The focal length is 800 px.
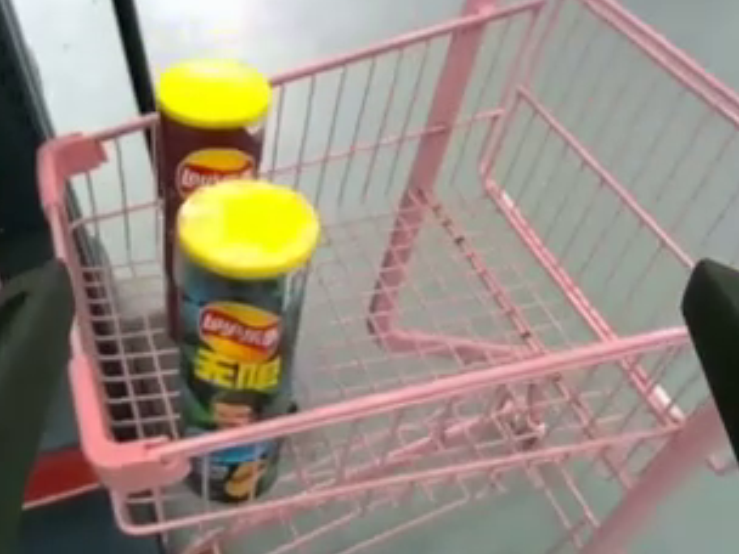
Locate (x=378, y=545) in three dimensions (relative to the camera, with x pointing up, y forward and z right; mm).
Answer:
(-380, 1111, 10)

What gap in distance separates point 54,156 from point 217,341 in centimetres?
27.0

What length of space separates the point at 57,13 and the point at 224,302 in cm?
202.6

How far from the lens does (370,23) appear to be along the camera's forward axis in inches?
90.93

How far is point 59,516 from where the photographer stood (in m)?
1.004

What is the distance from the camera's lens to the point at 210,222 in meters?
0.369

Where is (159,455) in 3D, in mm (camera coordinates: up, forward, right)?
(-87, 379, -103)

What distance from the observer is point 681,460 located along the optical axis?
1.714 feet

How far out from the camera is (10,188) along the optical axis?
789 mm

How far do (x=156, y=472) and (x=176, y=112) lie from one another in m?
0.207

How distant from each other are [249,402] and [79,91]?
1681 millimetres

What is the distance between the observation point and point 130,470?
0.379 metres

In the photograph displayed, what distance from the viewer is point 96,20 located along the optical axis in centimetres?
208.9

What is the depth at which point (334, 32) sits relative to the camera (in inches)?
89.15

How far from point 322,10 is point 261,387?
207.4cm

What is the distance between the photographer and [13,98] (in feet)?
2.408

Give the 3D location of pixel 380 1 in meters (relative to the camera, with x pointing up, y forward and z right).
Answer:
(0.809, 2.394, 0.027)
